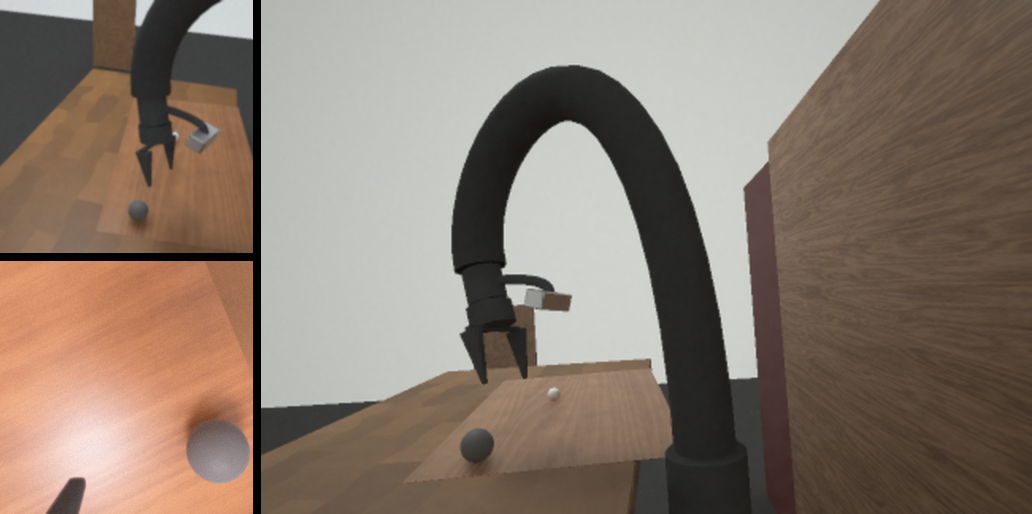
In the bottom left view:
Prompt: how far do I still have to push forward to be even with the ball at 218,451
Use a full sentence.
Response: Counting only the direction the gripper points, the ball at 218,451 is ahead of the jaw tips by 50 millimetres.

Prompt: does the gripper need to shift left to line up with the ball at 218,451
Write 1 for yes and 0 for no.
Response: 0

